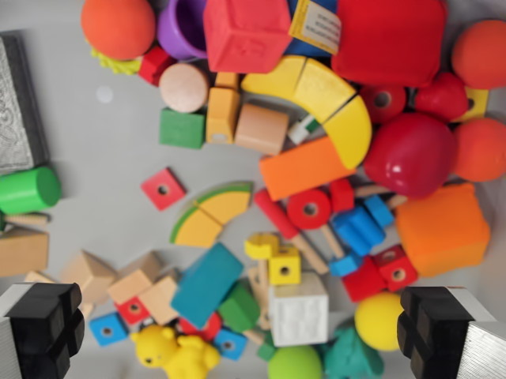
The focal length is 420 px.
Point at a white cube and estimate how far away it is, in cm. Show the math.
Pixel: (297, 305)
Edge pixels: (297, 284), (302, 344)
Size in the image = sqrt((302 - 297)^2 + (344 - 284)^2) = 60 px
Real size: about 6.1 cm
Distance = focal length * real size / size in the image = 420 * 6.1 / 60 = 42.7 cm
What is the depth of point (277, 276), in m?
0.43
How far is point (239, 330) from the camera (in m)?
0.44
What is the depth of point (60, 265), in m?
0.45
